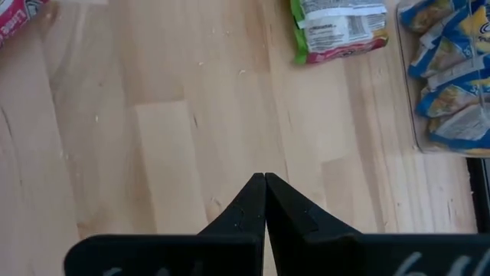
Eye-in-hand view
- Please say whether the packet near (446,49) lies to the right of the robot's hand.
- yes
- From the camera's perspective on the wrist, up or down to point at the packet near (446,49)? Reply in plain English.
- Up in the wrist-cam view.
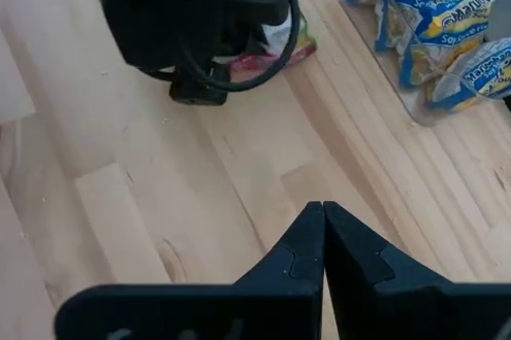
- Please say whether the packet near (504,66) lies to the right of the robot's hand.
- yes
- From the camera's perspective on the wrist, up or down to point at the packet near (504,66)? Reply in plain English.
- Up in the wrist-cam view.
